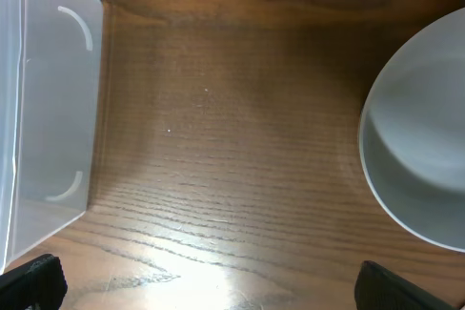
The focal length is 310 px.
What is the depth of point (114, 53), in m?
0.221
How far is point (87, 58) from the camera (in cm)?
22.3
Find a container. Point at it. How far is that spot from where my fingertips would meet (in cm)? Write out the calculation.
Where the fingertips would meet: pixel (204, 284), depth ≈ 9.5 cm
Container: pixel (437, 120), depth ≈ 18.7 cm
Forward = object depth - fingertip depth = 18.7 - 9.5 = 9.2 cm
Right of the fingertips ≈ 14.2 cm
Down from the fingertips ≈ -6.5 cm
Distance = sqrt(forward^2 + right^2 + down^2) = sqrt(9.2^2 + 14.2^2 + (-6.5)^2) = 18.1 cm
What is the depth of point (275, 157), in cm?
21.0
